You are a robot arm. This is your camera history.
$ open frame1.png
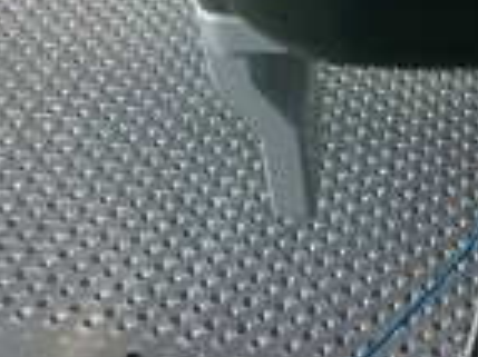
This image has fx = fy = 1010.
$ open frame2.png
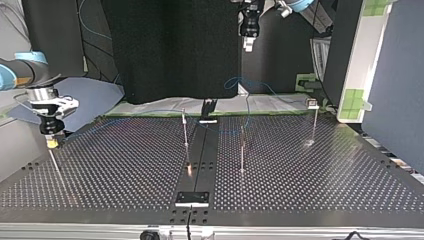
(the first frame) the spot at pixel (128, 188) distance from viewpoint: 71.7 cm.
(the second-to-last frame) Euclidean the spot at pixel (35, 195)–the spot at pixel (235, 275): 14.9 cm.
